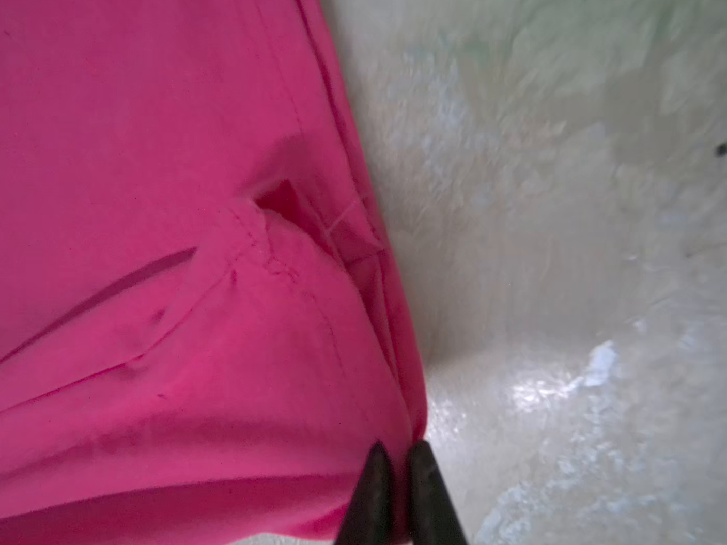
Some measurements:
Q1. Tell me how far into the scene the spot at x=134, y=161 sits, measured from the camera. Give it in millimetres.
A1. 134 millimetres

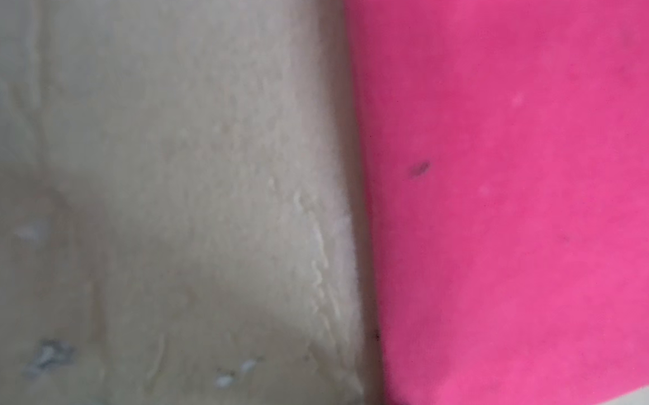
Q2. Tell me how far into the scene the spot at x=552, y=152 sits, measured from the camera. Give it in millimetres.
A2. 67 millimetres

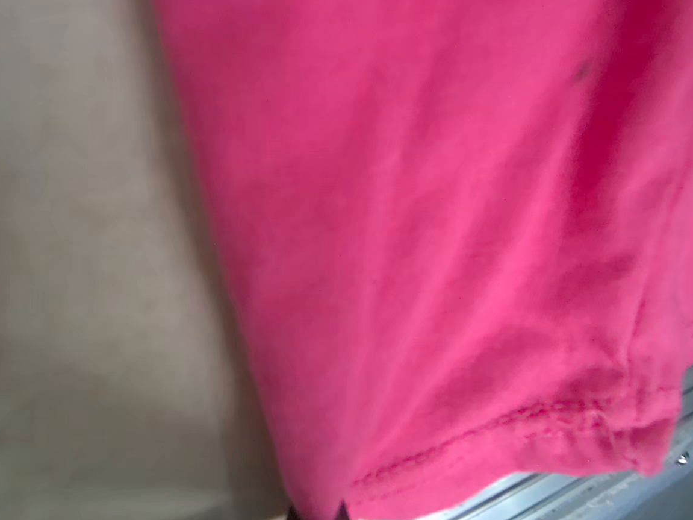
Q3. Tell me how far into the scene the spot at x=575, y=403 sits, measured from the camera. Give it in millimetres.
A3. 119 millimetres

